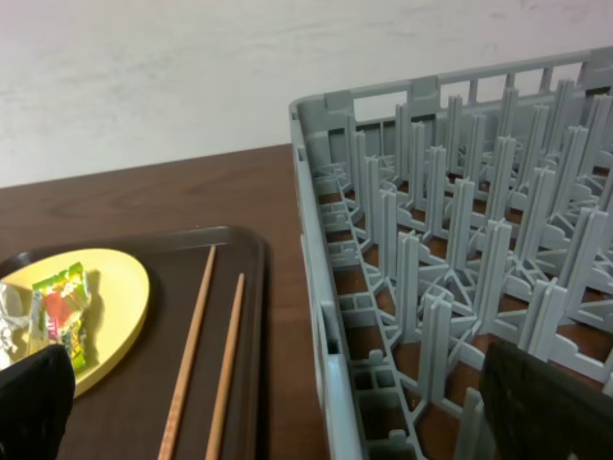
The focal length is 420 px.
Query: Is the chopstick near <179, 394> leftwards compared to the claw?
(A) No
(B) Yes
Result: B
Query: how far forward must the claw go to be level with the chopstick near <179, 394>
(A) 8.6 cm
(B) 13.4 cm
Result: B
